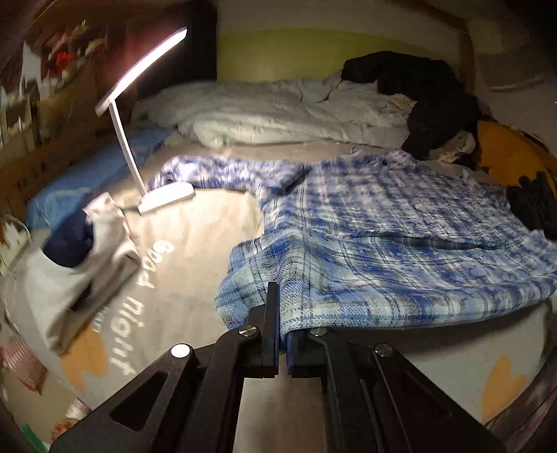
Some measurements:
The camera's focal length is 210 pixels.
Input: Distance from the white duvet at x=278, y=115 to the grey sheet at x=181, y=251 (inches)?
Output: 27.0 inches
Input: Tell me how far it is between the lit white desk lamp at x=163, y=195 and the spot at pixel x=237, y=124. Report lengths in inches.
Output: 17.2 inches
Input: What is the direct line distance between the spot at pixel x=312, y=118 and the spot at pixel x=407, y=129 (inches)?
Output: 15.5 inches
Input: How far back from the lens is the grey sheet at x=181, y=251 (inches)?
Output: 12.0 inches
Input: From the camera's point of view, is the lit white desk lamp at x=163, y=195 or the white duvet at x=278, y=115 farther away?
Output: the white duvet
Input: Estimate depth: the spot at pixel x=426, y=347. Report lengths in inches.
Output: 6.5 inches
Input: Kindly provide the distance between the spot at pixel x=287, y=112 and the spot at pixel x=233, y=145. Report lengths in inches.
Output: 11.0 inches
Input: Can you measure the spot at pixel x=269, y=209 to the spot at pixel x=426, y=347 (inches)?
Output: 12.2 inches
